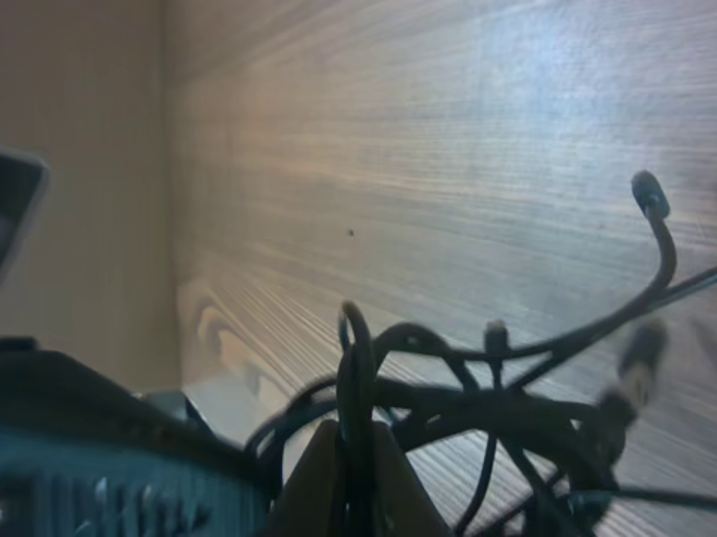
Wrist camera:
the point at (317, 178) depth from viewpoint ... 409 mm
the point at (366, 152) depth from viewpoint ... 351 mm
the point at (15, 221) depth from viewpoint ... 135 mm
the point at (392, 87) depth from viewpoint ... 321 mm
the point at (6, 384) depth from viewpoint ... 115 mm
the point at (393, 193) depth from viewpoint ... 332 mm
